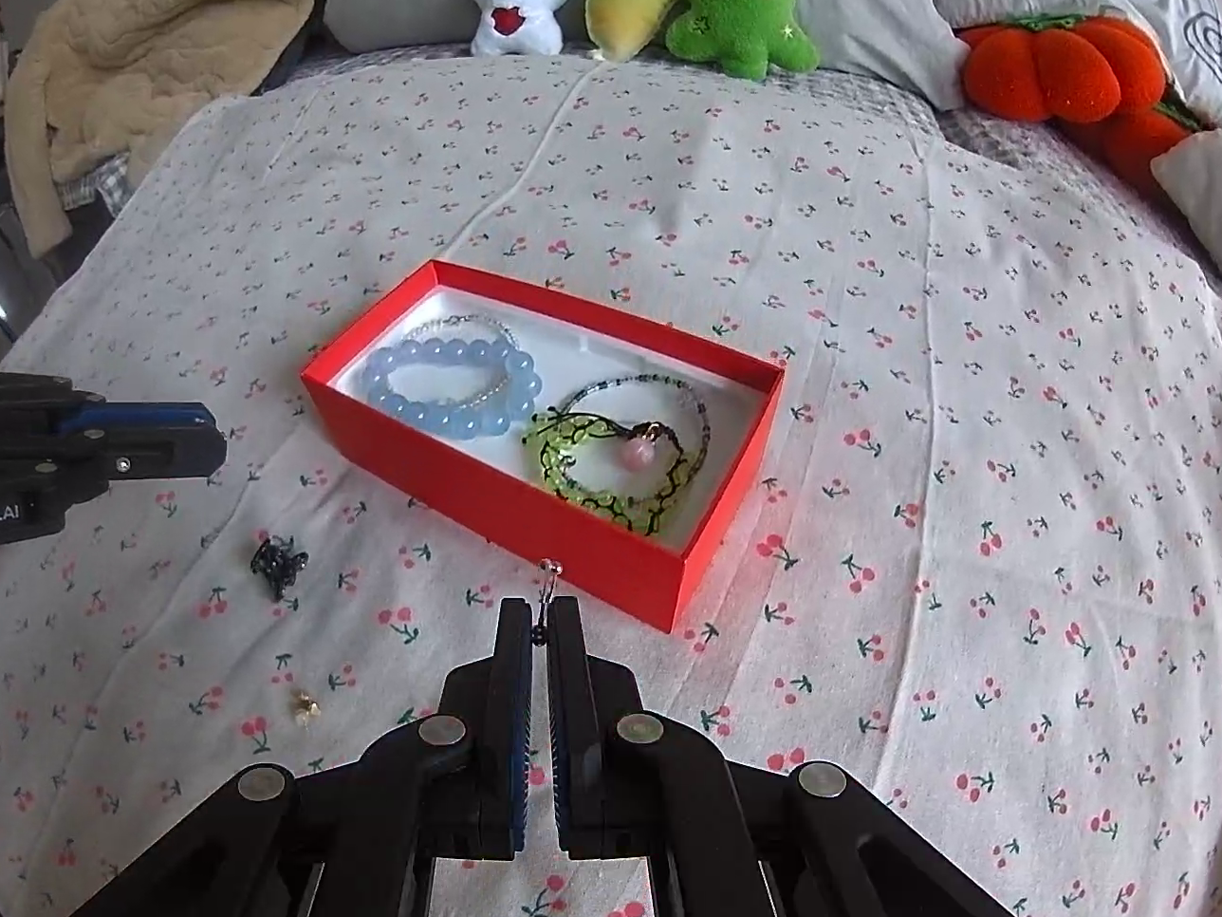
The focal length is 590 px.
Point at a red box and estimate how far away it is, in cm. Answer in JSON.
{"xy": [630, 570], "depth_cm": 18.4}
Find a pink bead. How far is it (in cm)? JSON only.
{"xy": [640, 451], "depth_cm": 20.7}
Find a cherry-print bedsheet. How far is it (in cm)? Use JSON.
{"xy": [1004, 579], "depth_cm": 19.2}
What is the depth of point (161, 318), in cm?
36.2
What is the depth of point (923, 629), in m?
0.187
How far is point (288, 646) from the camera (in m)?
0.218
